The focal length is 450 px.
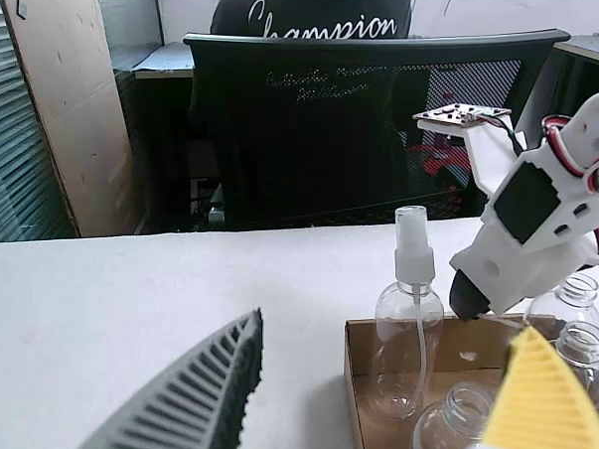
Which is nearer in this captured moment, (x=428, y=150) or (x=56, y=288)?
(x=56, y=288)

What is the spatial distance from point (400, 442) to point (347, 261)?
198 mm

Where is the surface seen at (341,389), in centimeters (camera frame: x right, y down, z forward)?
(3.1, 12.2, 33.6)

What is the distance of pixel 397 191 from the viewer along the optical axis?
0.684m

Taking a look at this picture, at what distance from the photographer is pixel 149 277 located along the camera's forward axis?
17.22 inches

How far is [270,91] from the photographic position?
1.877 ft

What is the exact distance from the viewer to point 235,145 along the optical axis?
61.3 cm

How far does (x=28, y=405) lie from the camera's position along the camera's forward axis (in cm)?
31.8

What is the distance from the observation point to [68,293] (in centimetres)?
41.5

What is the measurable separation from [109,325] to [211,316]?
0.085 meters

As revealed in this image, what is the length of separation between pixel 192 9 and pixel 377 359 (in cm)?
145.1

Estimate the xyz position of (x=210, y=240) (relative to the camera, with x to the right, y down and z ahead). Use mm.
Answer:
(-98, 18, 490)

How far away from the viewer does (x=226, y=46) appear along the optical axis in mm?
529

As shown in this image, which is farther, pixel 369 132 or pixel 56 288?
pixel 369 132

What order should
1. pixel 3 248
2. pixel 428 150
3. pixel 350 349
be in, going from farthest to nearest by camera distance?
1. pixel 428 150
2. pixel 3 248
3. pixel 350 349

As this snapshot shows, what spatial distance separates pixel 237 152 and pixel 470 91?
1.041ft

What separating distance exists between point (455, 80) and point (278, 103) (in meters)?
0.228

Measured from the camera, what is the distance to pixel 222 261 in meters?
0.461

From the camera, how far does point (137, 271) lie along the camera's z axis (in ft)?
1.458

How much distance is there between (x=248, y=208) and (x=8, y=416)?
42.0 centimetres

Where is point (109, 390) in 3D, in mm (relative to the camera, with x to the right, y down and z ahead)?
(-138, 121, 328)

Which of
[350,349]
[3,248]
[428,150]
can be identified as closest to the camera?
[350,349]

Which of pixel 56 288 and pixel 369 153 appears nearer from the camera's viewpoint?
pixel 56 288
